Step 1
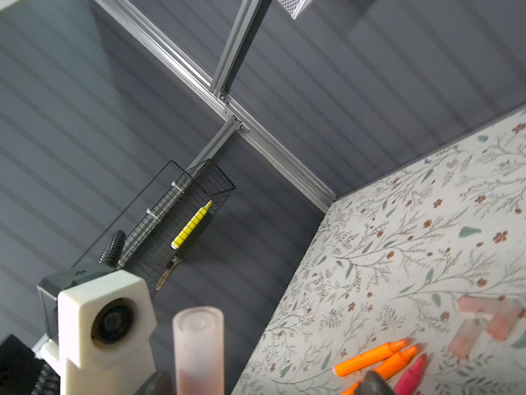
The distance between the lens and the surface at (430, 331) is 34 centimeters.
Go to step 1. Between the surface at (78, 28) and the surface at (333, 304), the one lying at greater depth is the surface at (78, 28).
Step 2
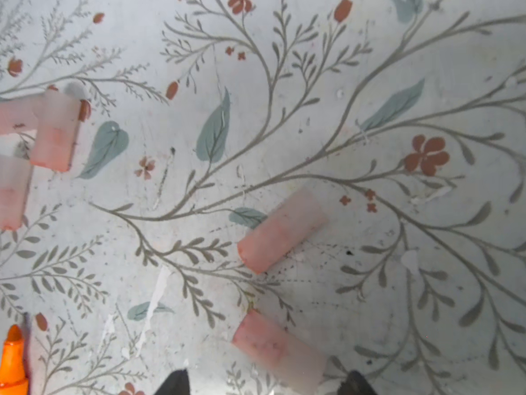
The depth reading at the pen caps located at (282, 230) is 12 centimeters.
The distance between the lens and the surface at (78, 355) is 14 centimeters.
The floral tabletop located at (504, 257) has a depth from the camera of 11 centimeters.
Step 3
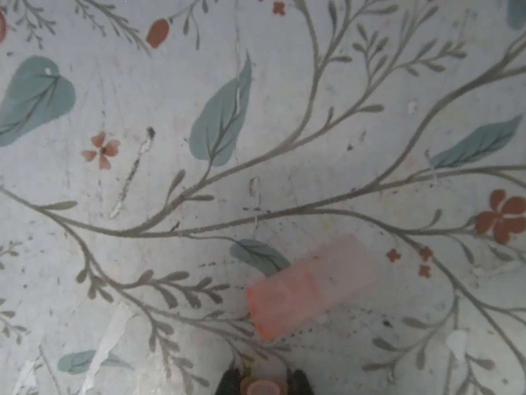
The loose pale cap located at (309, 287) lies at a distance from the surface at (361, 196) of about 3 centimeters.
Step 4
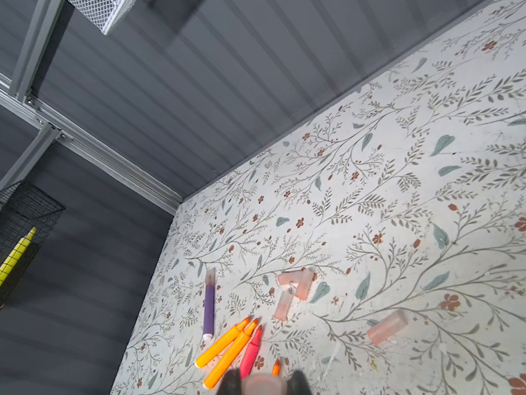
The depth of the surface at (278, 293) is 43 centimeters.
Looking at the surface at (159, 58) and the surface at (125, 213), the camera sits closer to the surface at (159, 58).
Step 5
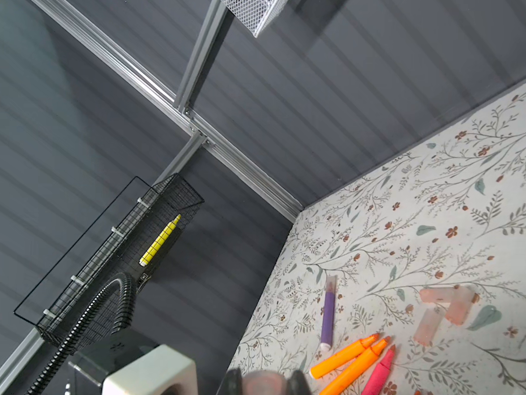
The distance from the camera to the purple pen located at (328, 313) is 48 centimeters.
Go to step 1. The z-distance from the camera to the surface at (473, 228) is 39 centimeters.
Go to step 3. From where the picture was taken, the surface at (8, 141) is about 10 centimeters away.
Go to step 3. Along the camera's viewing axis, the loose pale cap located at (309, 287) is 9 centimeters out.
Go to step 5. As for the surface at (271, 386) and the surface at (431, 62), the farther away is the surface at (431, 62).
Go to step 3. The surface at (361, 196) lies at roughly 9 centimeters from the camera.
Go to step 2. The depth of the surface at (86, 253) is 15 centimeters.
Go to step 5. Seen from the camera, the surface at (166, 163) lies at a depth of 83 centimeters.
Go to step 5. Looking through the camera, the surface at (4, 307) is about 58 centimeters away.
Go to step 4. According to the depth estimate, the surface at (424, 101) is 42 centimeters from the camera.
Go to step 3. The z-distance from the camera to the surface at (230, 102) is 9 centimeters.
